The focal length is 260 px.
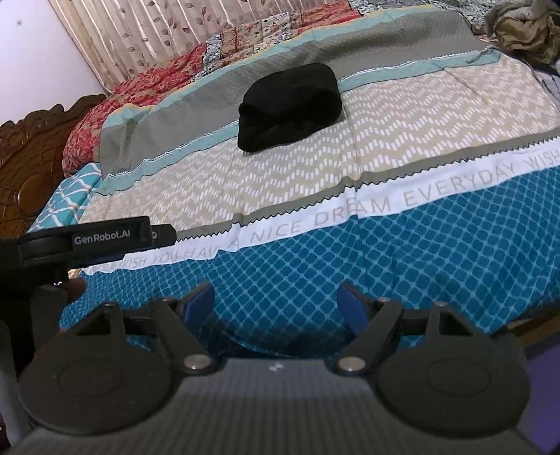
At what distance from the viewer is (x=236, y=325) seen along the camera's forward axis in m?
0.23

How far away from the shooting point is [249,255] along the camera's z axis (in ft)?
0.94

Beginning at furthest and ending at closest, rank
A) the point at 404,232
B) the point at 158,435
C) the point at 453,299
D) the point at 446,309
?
the point at 404,232, the point at 453,299, the point at 446,309, the point at 158,435

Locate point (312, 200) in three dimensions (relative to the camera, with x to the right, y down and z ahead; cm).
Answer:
(4.3, -2.9, 30.6)

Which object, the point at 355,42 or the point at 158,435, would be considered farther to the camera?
the point at 355,42

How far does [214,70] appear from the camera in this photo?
86.0cm

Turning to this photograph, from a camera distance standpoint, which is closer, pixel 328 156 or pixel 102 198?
pixel 328 156

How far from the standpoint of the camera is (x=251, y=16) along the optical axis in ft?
3.47

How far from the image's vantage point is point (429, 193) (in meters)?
0.23

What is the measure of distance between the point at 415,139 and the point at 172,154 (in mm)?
614

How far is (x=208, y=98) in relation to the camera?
737 mm

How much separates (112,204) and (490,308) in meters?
0.87

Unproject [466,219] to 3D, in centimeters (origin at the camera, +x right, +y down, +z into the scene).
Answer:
(17.2, -0.5, 19.0)

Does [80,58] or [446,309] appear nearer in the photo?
[446,309]

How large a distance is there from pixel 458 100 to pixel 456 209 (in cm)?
22.6

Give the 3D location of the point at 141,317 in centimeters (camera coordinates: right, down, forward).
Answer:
(-4.8, 3.3, 8.0)

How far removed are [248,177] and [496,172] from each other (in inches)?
13.88

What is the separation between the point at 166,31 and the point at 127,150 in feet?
2.86

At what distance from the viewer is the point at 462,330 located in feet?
0.22

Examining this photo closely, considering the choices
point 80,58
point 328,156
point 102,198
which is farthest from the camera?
point 80,58

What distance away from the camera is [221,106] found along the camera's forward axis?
72.1cm

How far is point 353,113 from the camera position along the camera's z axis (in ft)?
1.25

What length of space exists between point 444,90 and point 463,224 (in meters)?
0.29
